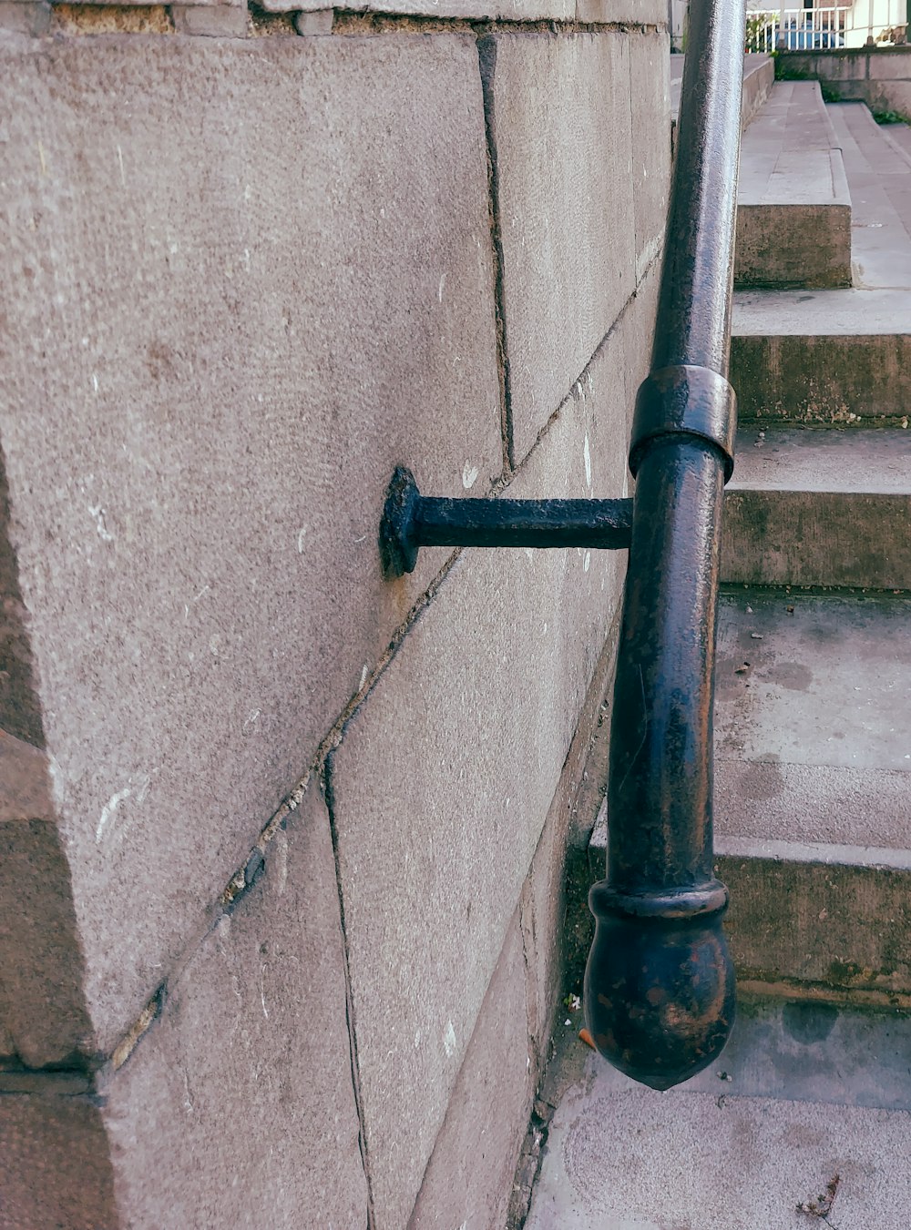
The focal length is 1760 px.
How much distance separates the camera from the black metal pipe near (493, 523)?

87.6 centimetres

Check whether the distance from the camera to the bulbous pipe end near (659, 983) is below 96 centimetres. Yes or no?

Yes

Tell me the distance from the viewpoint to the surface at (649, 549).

76.9 centimetres

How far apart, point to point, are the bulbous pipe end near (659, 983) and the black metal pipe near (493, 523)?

25.0 centimetres

